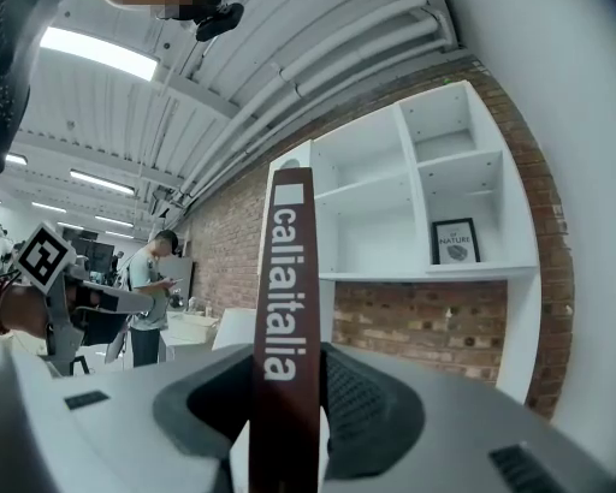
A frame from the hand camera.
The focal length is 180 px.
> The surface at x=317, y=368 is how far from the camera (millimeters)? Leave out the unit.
81
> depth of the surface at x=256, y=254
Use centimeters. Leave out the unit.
144.7
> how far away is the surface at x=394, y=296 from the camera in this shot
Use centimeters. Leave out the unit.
75.3
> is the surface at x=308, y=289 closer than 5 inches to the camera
yes
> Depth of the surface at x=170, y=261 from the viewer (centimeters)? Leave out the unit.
205.7
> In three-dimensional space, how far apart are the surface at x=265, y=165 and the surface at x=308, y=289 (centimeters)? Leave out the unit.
186.7
